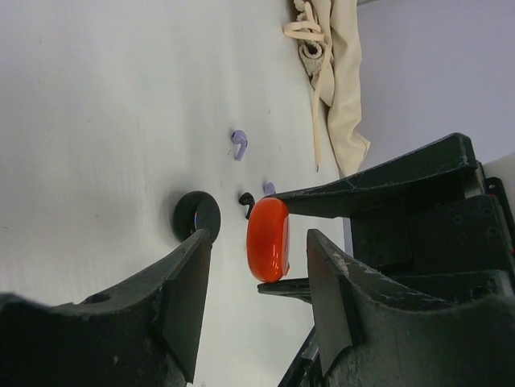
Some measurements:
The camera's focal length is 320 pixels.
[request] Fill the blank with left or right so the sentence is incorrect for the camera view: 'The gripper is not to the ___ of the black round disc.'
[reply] right
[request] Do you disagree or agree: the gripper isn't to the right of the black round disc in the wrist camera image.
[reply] disagree
